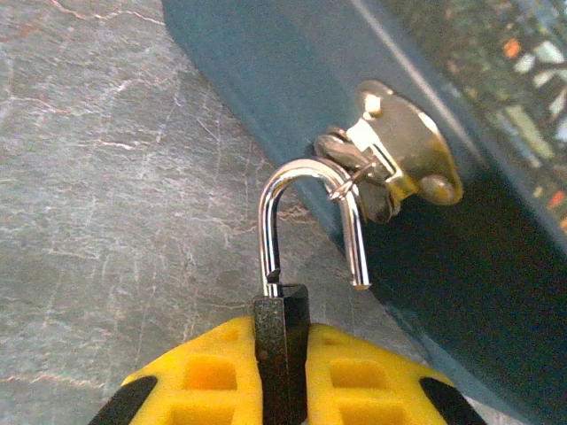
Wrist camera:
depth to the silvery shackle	7.4 centimeters
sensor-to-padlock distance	7.4 centimeters
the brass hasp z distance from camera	5.8 centimeters
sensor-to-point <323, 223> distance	11.0 centimeters
